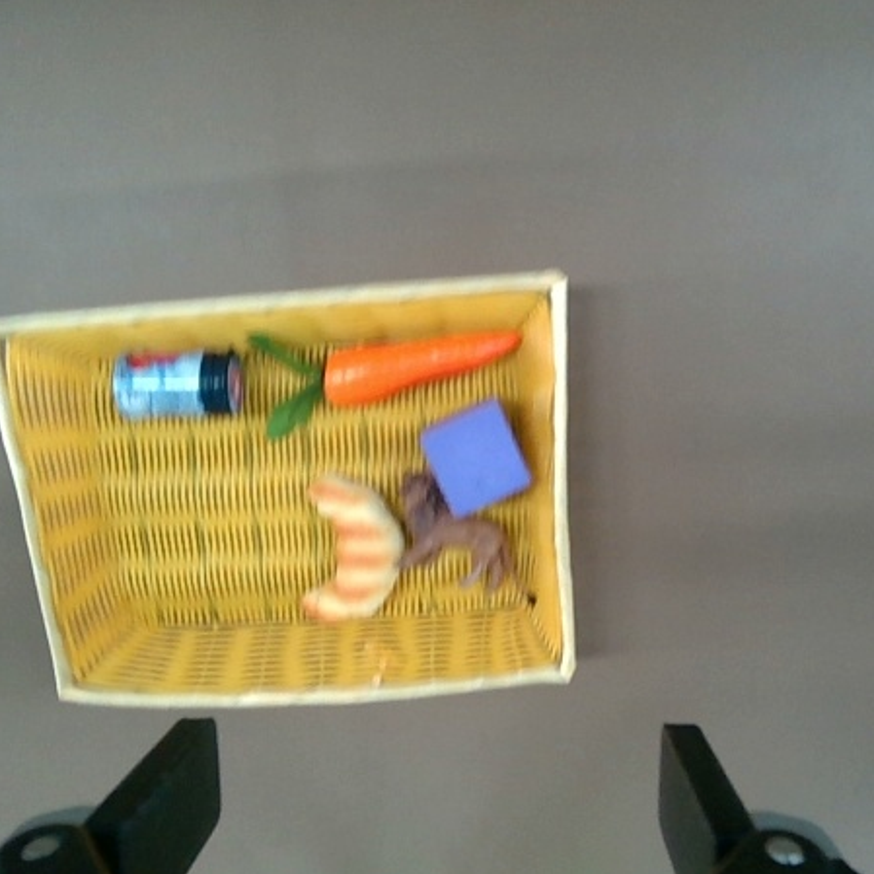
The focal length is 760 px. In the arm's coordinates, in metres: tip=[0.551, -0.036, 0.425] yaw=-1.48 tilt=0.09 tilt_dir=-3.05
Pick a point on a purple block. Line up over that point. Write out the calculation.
Purple block: pixel (473, 452)
Where the gripper would land: (475, 447)
Gap right in the picture: about -0.001 m
Gap up in the picture: about -0.003 m
Picture right, in the arm's axes = (cos(yaw), sin(yaw)) = (cos(-1.48), sin(-1.48)) = (0.091, -0.996)
Picture up, in the arm's axes = (-sin(yaw), cos(yaw)) = (0.996, 0.091)
Move = gap right * picture right + gap up * picture up = -0.001 * (0.091, -0.996) + (-0.003) * (0.996, 0.091) = (-0.003, 0.001) m
Goal = tip + move = (0.551, -0.036) + (-0.003, 0.001) = (0.548, -0.035) m
Distance to move = sqrt((-0.003)^2 + 0.001^2) = 0.003 m
Already lined up (within 0.02 m)? 0.003 < 0.02, so yes
